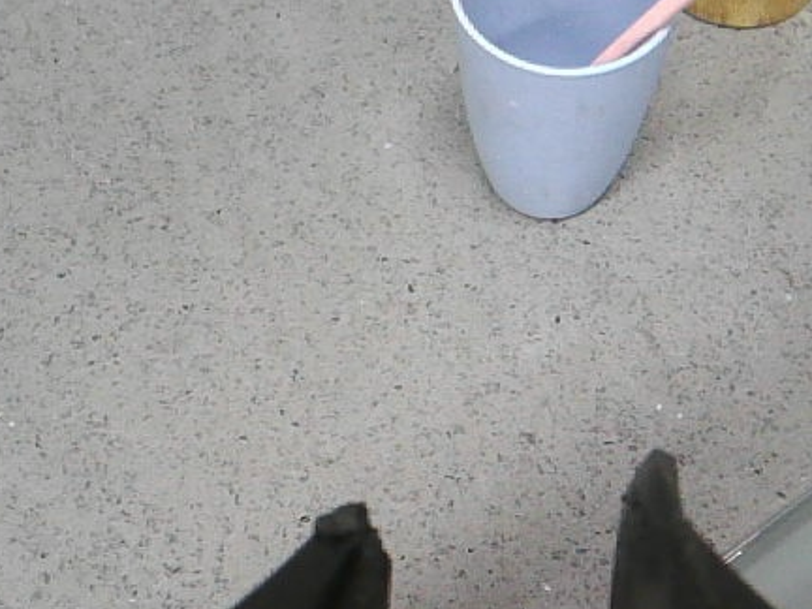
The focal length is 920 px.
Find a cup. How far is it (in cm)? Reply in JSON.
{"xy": [555, 121], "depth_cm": 31.8}
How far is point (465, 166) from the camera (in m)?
0.407
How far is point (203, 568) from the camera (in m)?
0.333
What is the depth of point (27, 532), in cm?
33.7
